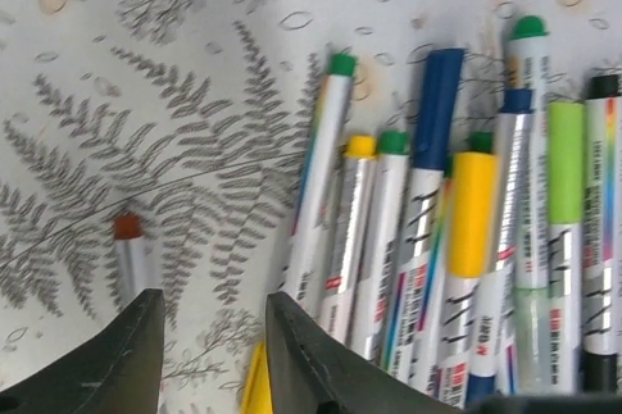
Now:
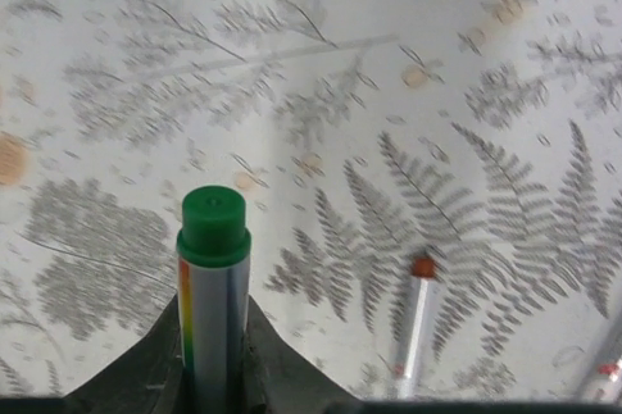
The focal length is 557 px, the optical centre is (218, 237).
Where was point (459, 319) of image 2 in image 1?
[185, 275]
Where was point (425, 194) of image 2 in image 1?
[106, 140]
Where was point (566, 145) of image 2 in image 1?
[237, 49]
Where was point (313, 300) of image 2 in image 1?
[16, 301]
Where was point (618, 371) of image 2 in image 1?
[343, 280]
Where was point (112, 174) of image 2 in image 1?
out of view
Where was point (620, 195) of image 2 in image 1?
[303, 93]
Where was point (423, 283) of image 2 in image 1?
[131, 246]
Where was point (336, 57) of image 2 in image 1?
out of view
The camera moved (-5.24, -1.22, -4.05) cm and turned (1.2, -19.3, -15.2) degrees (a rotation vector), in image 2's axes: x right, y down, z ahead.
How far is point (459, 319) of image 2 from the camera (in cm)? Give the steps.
In image 1: (185, 275)
Lens distortion: small
With the camera's turn undone = (185, 275) rotated by (-1.2, 19.3, 15.2) degrees = (364, 303)
Disparity in x = 364 − 459 = -95 px
Pixels from centre = 364 − 218 = 146 px
Depth = (focal length × move right − pixels from centre × move ahead) ÷ disparity = (557 × (-5.24) − 146 × (-4.05)) ÷ (-95) = (-2918.68 − (-591.3)) ÷ (-95) = -2327.38 ÷ (-95) = 24.5 cm
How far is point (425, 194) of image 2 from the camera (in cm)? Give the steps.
In image 1: (106, 140)
Lens distortion: small
With the camera's turn undone = (106, 140) rotated by (-1.2, 19.3, 15.2) degrees = (321, 151)
Disparity in x = 321 − 425 = -104 px
Pixels from centre = 321 − 218 = 103 px
Depth = (focal length × move right − pixels from centre × move ahead) ÷ disparity = (557 × (-5.24) − 103 × (-4.05)) ÷ (-104) = (-2918.68 − (-417.15)) ÷ (-104) = -2501.53 ÷ (-104) = 24.1 cm
